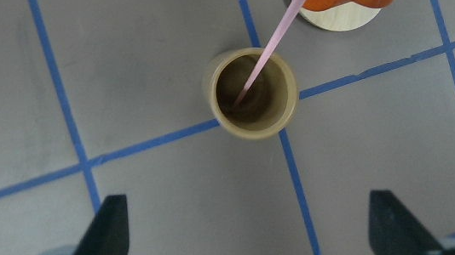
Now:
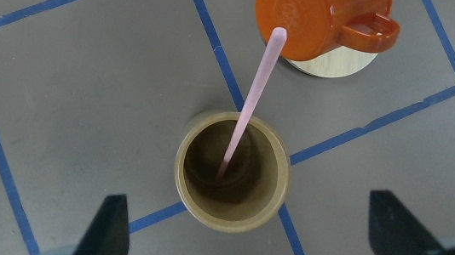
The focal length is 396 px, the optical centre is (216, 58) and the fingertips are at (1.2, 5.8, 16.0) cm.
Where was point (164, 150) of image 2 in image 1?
[191, 80]
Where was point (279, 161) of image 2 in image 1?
[289, 89]
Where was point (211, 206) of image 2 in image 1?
[232, 121]
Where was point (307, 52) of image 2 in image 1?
[321, 4]
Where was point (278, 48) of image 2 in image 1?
out of view
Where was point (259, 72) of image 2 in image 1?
[286, 15]
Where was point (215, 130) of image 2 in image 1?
[235, 66]
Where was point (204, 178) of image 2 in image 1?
[223, 103]
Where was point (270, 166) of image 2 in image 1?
[280, 95]
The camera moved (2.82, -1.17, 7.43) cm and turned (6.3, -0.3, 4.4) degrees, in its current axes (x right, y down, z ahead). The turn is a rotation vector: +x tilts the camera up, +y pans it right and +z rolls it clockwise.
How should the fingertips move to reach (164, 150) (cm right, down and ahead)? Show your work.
Match in image 1: (191, 80)
Lens distortion: small
Without the rotation = (191, 80) rotated by (-6.3, 0.3, -4.4) degrees = (196, 126)
Shift in x = 196 - 164 = 32 px
Pixels from centre = 196 - 216 = -20 px
Depth = (focal length * move right - pixels from centre * move ahead) / shift = (396 * 2.82 - (-20) * 7.43) / 32 = (1116.72 - (-148.6)) / 32 = 1265.32 / 32 = 39.5 cm
Right of the camera = (x - centre x) * depth / focal length = (164 - 216) * 39.5 / 396 = -5.2 cm
Down from the camera = (y - centre y) * depth / focal length = (150 - 58) * 39.5 / 396 = 9.2 cm
From the fingertips = (right, down, depth) - fingertips = (-5.2, 9.2, 39.5) - (1.2, 5.8, 16.0) = (-6.4, 3.4, 23.5) cm
If I closed now, would that point be between the fingertips? no
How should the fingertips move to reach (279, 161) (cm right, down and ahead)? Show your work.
Match in image 1: (289, 89)
Lens distortion: small
Without the rotation = (289, 89) rotated by (-6.3, 0.3, -4.4) degrees = (296, 127)
Shift in y = 127 - 161 = -34 px
Pixels from centre = 127 - 58 = 69 px
Depth = (focal length * move down - pixels from centre * move ahead) / shift = (396 * (-1.17) - 69 * 7.43) / (-34) = (-463.32 - 512.67) / (-34) = -975.99 / (-34) = 28.7 cm
Right of the camera = (x - centre x) * depth / focal length = (279 - 216) * 28.7 / 396 = 4.6 cm
Down from the camera = (y - centre y) * depth / focal length = (161 - 58) * 28.7 / 396 = 7.5 cm
From the fingertips = (right, down, depth) - fingertips = (4.6, 7.5, 28.7) - (1.2, 5.8, 16.0) = (3.4, 1.7, 12.7) cm
If I closed now, would that point be between the fingertips? no
